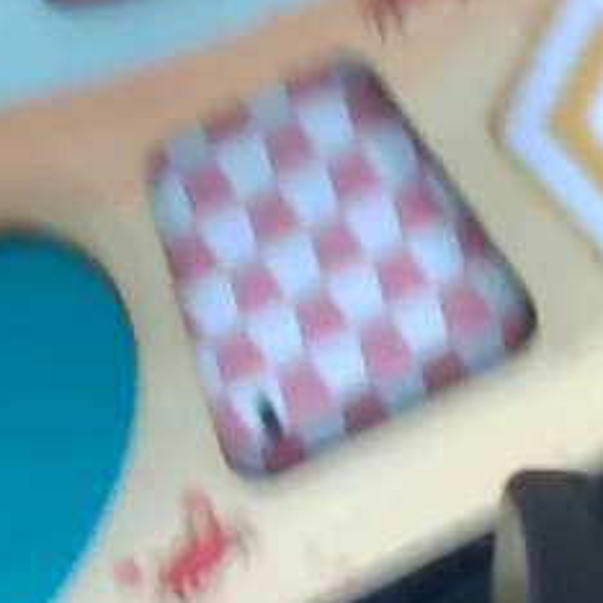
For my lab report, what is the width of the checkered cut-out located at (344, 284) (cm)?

Roughly 3.3cm.

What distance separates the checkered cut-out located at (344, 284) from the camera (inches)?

6.8in.

